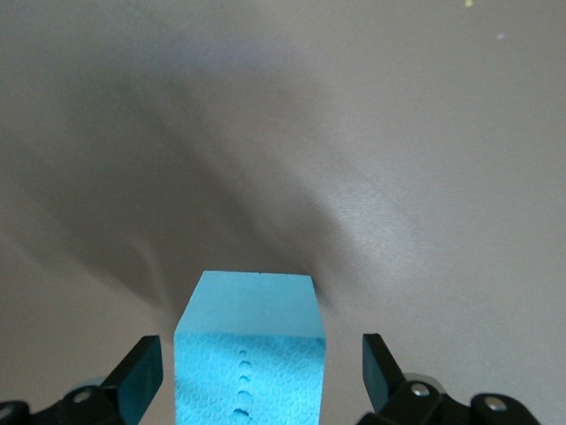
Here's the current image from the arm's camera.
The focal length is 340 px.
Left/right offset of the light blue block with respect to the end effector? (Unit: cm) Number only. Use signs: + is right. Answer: -0.2
